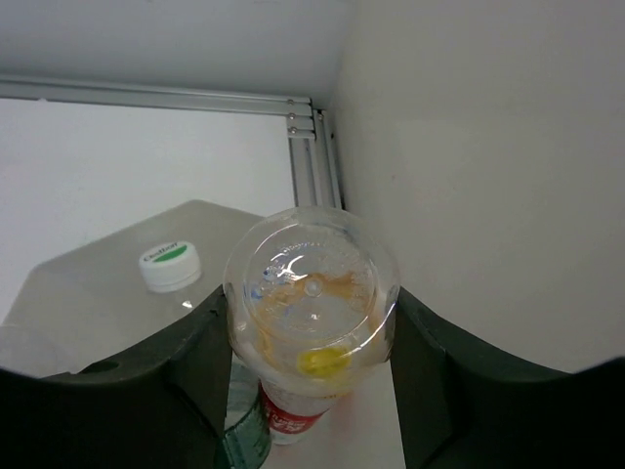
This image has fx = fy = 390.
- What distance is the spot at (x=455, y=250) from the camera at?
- Approximately 13.4 in.
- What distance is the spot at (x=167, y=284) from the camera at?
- Approximately 8.3 in.
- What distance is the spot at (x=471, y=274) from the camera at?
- Approximately 12.5 in.
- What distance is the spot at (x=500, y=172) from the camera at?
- Approximately 11.0 in.
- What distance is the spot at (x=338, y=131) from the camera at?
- Approximately 26.0 in.
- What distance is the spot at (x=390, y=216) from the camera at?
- Approximately 18.7 in.
